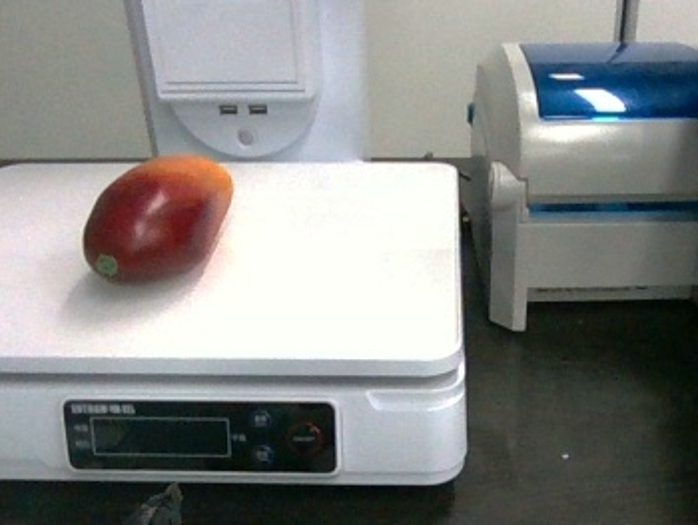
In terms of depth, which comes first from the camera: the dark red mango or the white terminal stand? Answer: The dark red mango.
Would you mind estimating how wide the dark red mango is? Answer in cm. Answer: 7.0 cm.
